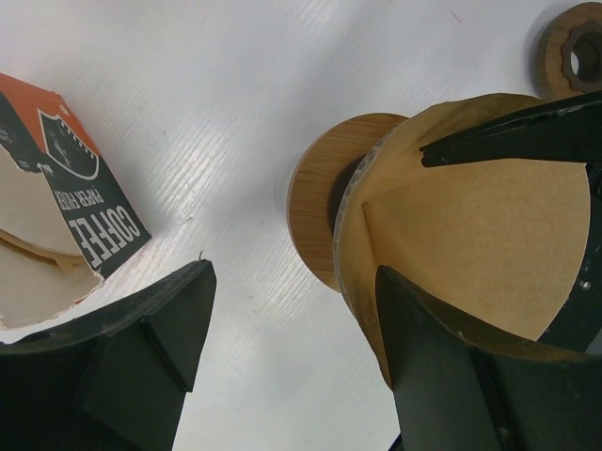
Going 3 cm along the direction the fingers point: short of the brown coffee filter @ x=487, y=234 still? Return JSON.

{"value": false}

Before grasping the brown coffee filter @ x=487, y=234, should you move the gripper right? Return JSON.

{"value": true}

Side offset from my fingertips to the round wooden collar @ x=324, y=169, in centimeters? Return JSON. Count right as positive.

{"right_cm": 1.4}

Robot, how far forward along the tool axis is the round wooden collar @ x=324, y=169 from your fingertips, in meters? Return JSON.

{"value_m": 0.060}

